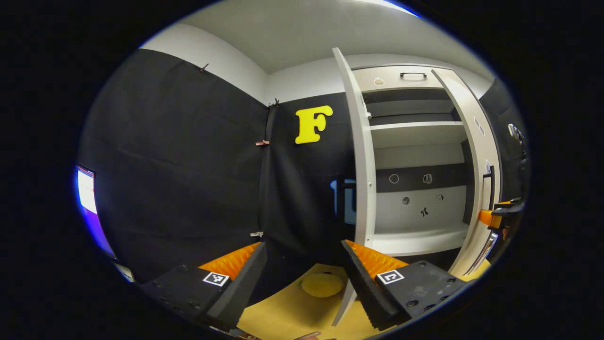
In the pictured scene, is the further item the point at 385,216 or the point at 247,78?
the point at 247,78

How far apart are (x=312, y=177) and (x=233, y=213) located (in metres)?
0.557

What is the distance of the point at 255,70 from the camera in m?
1.585

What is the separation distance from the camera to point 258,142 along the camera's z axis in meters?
1.029

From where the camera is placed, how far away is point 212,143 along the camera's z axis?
2.323 ft

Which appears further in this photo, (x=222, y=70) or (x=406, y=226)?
(x=222, y=70)

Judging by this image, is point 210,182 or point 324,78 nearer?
point 210,182

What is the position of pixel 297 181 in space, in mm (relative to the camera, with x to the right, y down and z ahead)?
(-22, 69, 1023)

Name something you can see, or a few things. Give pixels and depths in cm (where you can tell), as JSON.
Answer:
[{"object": "drawer", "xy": [406, 78], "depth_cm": 34.4}, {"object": "wooden tabletop", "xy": [283, 311]}]

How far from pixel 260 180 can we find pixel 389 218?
0.825m

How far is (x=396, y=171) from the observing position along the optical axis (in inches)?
22.90

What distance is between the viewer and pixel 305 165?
3.357 ft

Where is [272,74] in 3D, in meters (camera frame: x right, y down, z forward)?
(-0.435, -1.707, 1.841)

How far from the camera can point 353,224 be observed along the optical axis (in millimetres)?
830

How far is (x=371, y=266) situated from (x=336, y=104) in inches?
46.01

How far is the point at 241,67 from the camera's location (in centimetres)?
134.5

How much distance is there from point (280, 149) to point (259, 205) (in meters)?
0.474

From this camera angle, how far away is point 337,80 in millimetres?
1287
